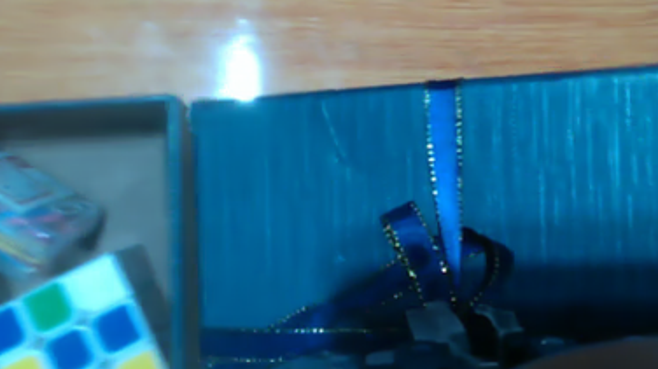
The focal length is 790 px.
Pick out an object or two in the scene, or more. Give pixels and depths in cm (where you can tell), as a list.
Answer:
- multicoloured puzzle cube (74,352): 29.4 cm
- blue box lid (573,181)

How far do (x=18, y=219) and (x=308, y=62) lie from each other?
141 millimetres

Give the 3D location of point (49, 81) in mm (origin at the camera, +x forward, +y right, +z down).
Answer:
(353, -125, -46)

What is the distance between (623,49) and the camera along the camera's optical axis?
36.5 cm

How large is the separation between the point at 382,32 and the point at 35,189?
0.541ft

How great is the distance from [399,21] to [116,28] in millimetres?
129

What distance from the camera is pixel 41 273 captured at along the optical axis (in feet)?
1.017

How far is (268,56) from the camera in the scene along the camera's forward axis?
35.8 centimetres

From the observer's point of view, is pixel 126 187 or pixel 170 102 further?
pixel 126 187

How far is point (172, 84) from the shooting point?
356 mm

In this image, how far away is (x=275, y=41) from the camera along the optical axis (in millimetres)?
358

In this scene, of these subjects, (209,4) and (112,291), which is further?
(209,4)

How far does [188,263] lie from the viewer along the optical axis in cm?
29.8

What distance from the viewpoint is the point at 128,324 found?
295 mm

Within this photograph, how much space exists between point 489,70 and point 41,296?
0.701 feet

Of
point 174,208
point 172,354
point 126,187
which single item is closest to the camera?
point 174,208

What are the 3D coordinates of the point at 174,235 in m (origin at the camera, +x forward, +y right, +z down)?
(0.284, -0.055, 0.018)

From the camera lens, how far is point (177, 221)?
285mm
